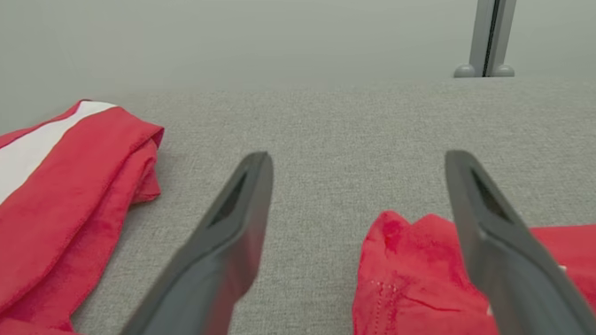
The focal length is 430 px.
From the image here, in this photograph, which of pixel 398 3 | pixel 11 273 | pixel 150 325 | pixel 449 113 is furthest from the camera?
pixel 398 3

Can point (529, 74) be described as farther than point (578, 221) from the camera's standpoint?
Yes

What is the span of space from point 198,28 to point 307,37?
189mm

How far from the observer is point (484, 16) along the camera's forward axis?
2.306ft

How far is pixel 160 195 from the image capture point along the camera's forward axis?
0.322m

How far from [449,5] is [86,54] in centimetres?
65.4

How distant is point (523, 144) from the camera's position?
12.57 inches

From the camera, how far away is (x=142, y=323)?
0.067 metres

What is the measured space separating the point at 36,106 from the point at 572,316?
40.28 inches

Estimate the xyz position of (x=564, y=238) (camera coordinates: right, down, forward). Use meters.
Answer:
(0.152, 0.042, 0.232)

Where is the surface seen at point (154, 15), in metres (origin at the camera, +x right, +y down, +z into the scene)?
(-0.244, -0.261, 0.772)

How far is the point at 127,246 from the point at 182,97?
217 mm

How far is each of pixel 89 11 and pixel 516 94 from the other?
0.714 metres

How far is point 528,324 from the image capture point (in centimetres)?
6.2

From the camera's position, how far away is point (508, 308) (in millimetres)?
69

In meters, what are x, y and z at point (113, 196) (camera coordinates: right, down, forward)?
(-0.112, 0.017, 0.289)

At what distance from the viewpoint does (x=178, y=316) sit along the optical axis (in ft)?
0.224

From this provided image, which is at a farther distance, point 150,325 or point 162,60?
point 162,60

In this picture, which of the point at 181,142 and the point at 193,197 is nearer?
the point at 193,197

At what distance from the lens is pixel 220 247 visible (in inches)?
3.10

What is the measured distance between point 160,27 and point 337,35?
308mm

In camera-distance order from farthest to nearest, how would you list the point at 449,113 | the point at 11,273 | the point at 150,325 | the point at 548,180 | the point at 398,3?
1. the point at 398,3
2. the point at 449,113
3. the point at 548,180
4. the point at 11,273
5. the point at 150,325

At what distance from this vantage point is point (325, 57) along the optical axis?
782mm
